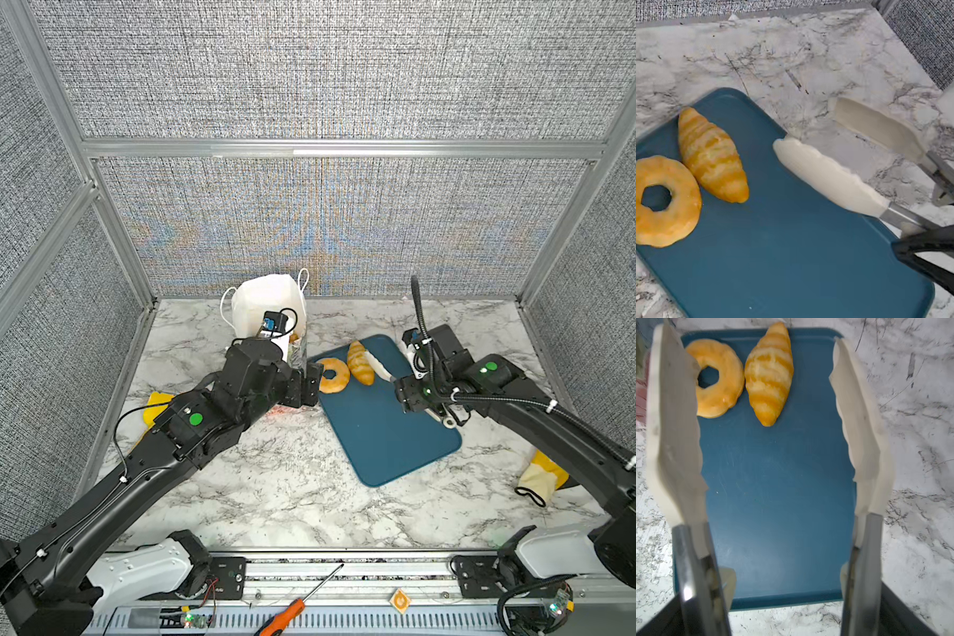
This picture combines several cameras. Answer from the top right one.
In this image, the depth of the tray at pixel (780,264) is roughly 0.44 m.
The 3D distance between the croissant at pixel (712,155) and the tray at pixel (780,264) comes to 0.14 m.
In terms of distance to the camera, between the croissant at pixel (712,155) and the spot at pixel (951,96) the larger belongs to the croissant at pixel (712,155).
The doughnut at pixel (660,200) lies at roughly 0.41 m from the camera.
